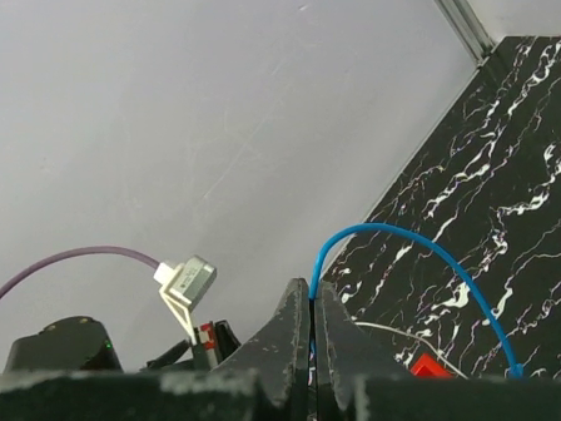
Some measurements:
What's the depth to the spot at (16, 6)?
58.5 cm
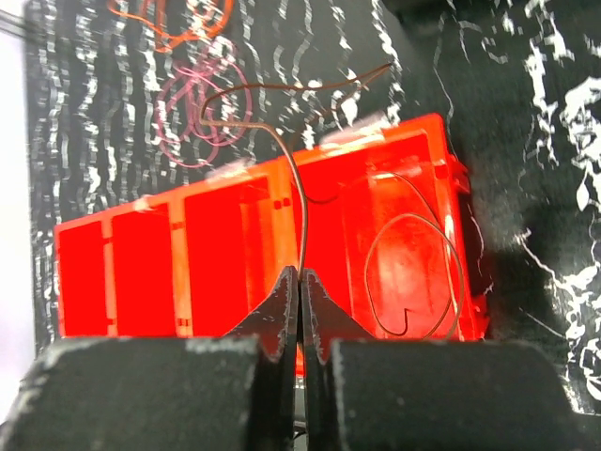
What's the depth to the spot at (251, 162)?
39.7 cm
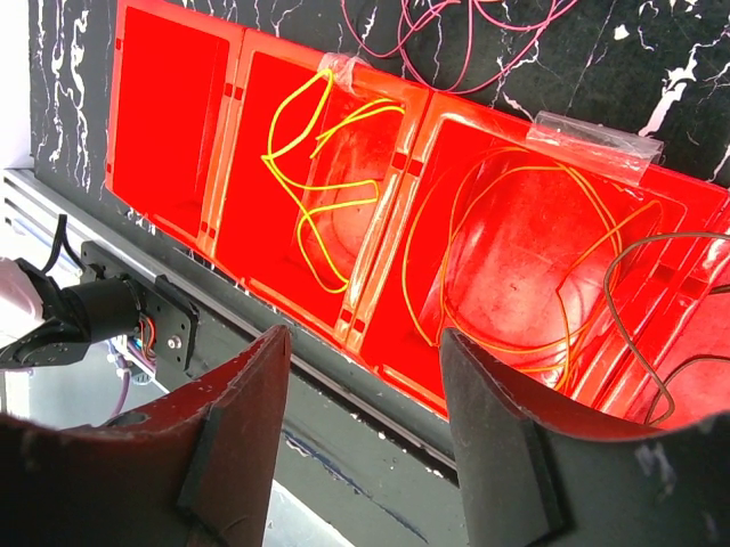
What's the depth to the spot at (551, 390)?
9.3 cm
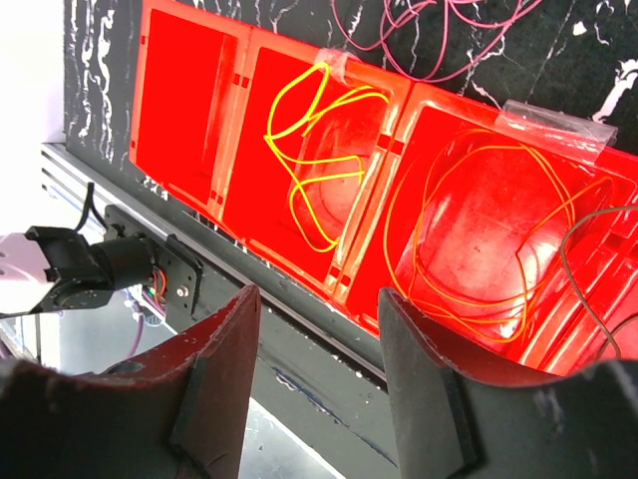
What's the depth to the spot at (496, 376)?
6.6 cm
